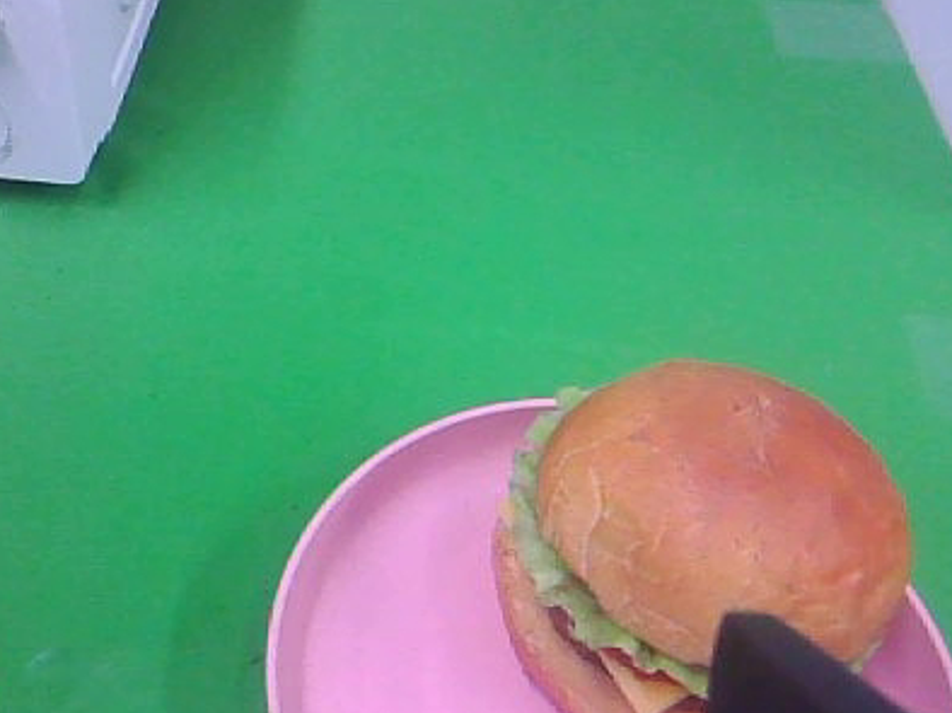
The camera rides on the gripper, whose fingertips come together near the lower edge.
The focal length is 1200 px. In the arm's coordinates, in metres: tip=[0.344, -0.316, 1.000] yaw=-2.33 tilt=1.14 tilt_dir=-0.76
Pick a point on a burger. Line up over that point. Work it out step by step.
Burger: pixel (706, 545)
Spot straight below the gripper: below the picture
Gap right in the picture ~ 0.093 m
Gap up in the picture ~ 0.121 m
Picture right, in the arm's axes = (cos(yaw), sin(yaw)) = (cos(-2.33), sin(-2.33)) = (-0.688, -0.725)
Picture up, in the arm's axes = (-sin(yaw), cos(yaw)) = (0.725, -0.688)
Move = gap right * picture right + gap up * picture up = 0.093 * (-0.688, -0.725) + 0.121 * (0.725, -0.688) = (0.024, -0.151) m
New position = tip + move = (0.344, -0.316) + (0.024, -0.151) = (0.368, -0.467) m
Distance to move = sqrt(0.024**2 + (-0.151)**2) = 0.153 m
Lined up before the move (within 0.02 m)? 0.153 >= 0.02, so no
